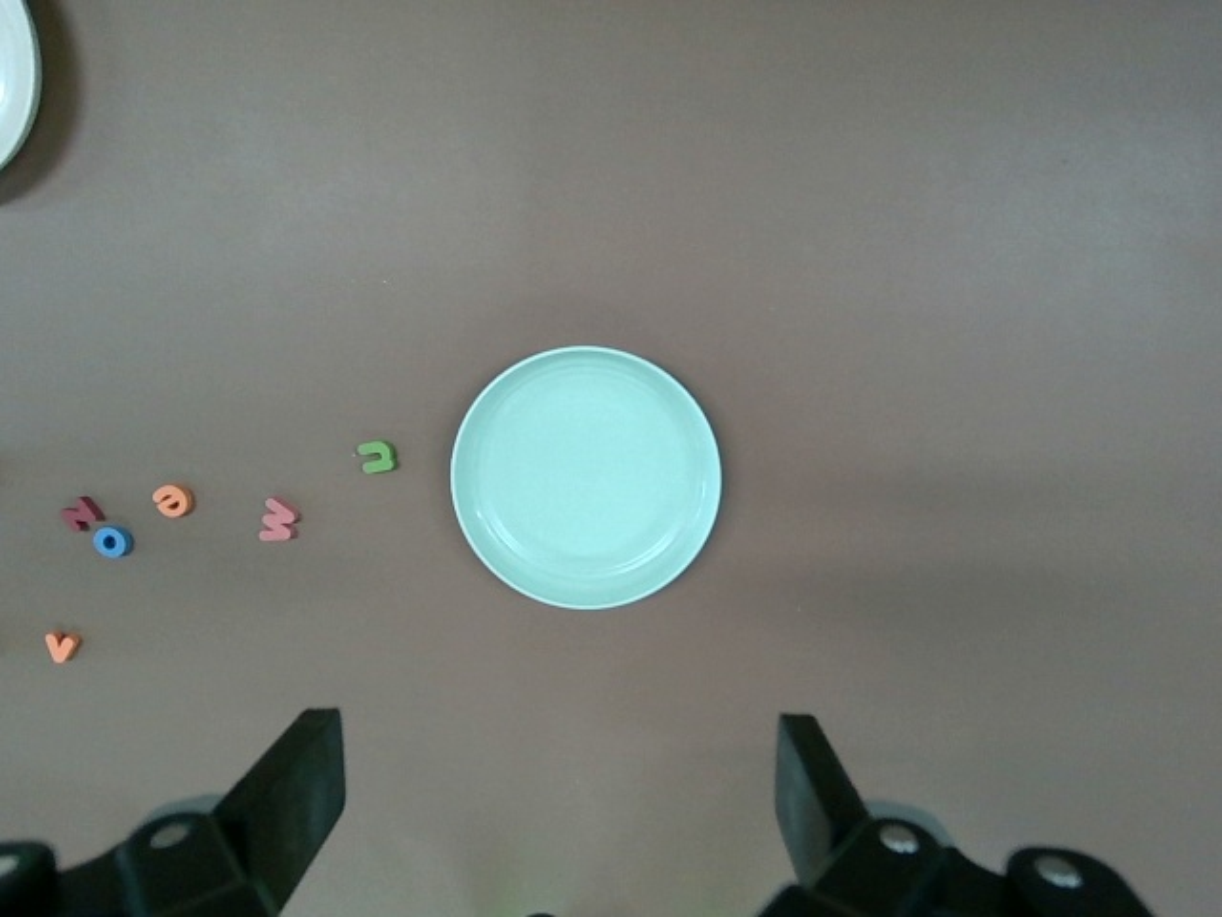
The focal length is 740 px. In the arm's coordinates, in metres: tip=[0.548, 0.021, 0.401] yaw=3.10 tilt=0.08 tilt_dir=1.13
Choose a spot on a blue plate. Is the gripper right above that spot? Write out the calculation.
Blue plate: at (587, 467)
Spot straight below the gripper: (612, 441)
Gap right in the picture ≈ -0.019 m
Gap up in the picture ≈ -0.020 m
Picture right, in the arm's axes = (cos(yaw), sin(yaw)) = (cos(3.10), sin(3.10)) = (-0.999, 0.042)
Picture up, in the arm's axes = (-sin(yaw), cos(yaw)) = (-0.042, -0.999)
Move = gap right × picture right + gap up × picture up = -0.019 × (-0.999, 0.042) + (-0.020) × (-0.042, -0.999) = (0.020, 0.019) m
New position = tip + move = (0.548, 0.021) + (0.020, 0.019) = (0.568, 0.040) m
Length of the move = √(0.020² + 0.019²) = 0.028 m
Lined up (within 0.02 m)? 0.028 ≥ 0.02, so no
